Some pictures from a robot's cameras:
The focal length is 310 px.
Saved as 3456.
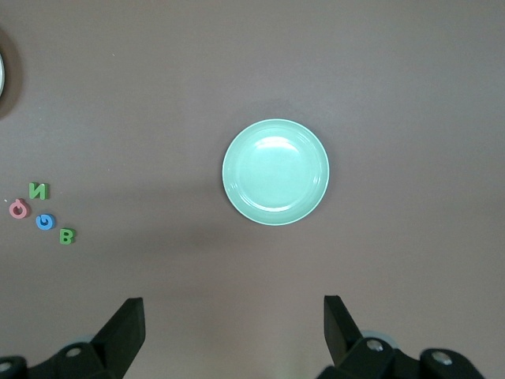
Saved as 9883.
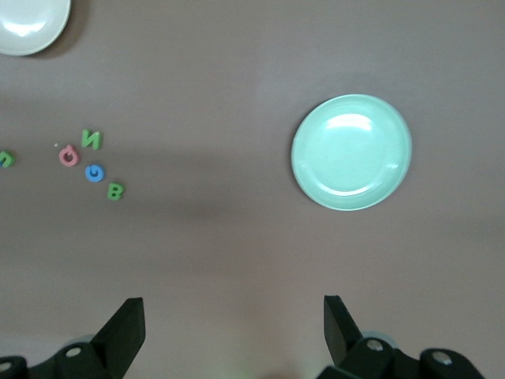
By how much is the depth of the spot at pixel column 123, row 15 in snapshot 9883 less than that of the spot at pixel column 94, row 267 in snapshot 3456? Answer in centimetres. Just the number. 11.3
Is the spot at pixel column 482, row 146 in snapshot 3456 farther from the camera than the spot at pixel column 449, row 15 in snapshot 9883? Yes.
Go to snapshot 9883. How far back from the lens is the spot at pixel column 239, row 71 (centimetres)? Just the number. 51.5
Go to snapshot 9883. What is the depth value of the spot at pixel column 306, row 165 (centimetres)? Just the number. 54.2
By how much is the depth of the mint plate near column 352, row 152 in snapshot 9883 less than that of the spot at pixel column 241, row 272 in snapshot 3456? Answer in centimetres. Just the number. 8.2
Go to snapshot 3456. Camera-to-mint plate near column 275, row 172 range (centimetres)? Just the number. 58.5
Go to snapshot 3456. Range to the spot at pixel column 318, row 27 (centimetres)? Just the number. 54.8
